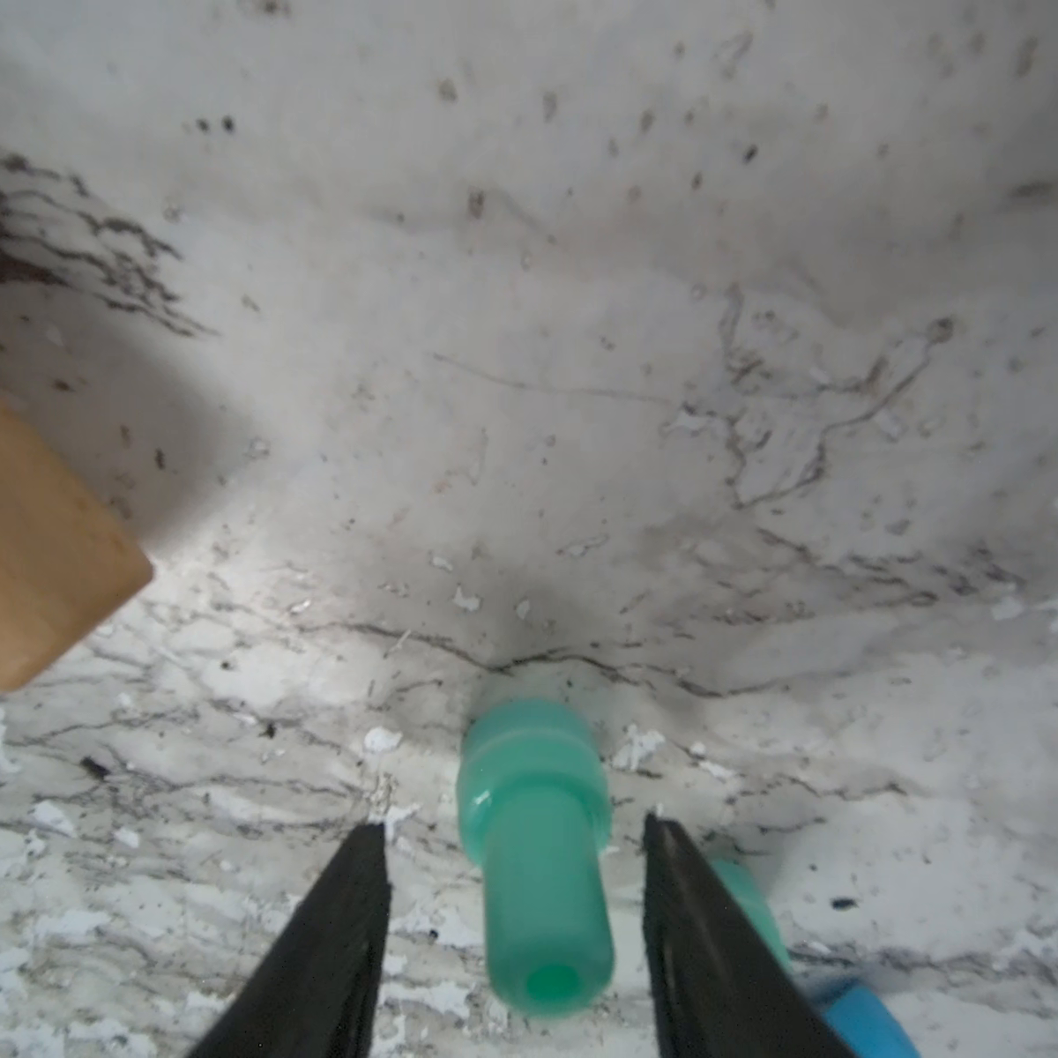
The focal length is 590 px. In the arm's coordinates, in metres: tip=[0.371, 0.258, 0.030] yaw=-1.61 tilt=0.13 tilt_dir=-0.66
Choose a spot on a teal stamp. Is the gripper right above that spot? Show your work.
Teal stamp: pixel (532, 870)
Where the gripper would land: (503, 863)
Gap right in the image ~ 0.004 m
Gap up in the image ~ 0.009 m
Image right, in the arm's axes = (cos(yaw), sin(yaw)) = (cos(-1.61), sin(-1.61)) = (-0.039, -0.999)
Image up, in the arm's axes = (-sin(yaw), cos(yaw)) = (0.999, -0.039)
Move = gap right * image right + gap up * image up = 0.004 * (-0.039, -0.999) + 0.009 * (0.999, -0.039) = (0.009, -0.004) m
Goal = tip + move = (0.371, 0.258) + (0.009, -0.004) = (0.380, 0.254) m
Distance to move = sqrt(0.009**2 + (-0.004)**2) = 0.010 m
Lined up (within 0.02 m)? 0.010 < 0.02, so yes
